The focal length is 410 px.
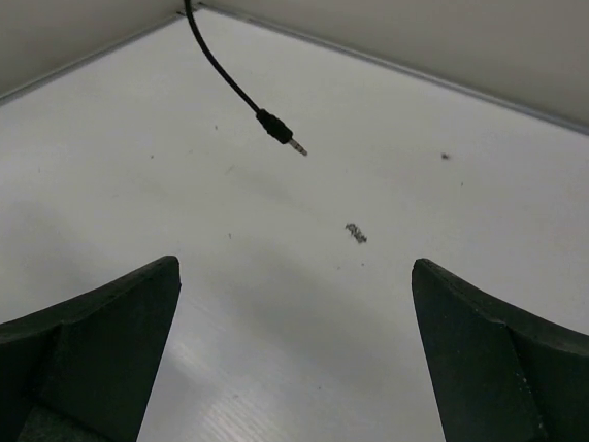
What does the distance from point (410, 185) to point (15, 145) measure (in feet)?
1.66

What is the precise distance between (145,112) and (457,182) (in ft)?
1.40

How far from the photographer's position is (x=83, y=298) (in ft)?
0.34

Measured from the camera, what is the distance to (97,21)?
731 mm

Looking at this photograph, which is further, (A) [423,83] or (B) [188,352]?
(A) [423,83]

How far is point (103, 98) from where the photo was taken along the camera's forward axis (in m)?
0.60

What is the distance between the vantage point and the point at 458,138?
0.51 m

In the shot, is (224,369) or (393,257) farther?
(393,257)

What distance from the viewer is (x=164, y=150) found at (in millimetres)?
514

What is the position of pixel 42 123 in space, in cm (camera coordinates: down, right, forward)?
(-13.6, -34.8, 56.6)

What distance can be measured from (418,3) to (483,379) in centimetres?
62.5

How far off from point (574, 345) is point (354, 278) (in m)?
0.31

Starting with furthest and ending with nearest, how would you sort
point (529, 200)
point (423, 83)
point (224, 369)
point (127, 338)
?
point (423, 83) > point (529, 200) > point (224, 369) > point (127, 338)

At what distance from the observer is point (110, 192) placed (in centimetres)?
47.1

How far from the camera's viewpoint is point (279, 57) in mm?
659

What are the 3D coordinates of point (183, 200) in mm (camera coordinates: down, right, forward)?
(-23, -124, 457)

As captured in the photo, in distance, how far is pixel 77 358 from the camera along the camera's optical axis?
3.45 inches
